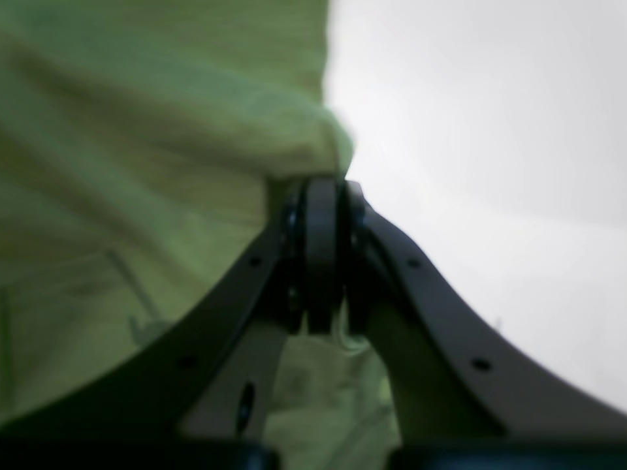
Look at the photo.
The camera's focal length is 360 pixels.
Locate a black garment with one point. I can't see the black garment here.
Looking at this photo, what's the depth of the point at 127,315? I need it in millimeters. Approximately 168 mm.
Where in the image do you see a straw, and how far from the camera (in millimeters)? I can't answer that: there isn't a straw in the photo.
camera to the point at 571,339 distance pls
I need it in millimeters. 189 mm, roughly.
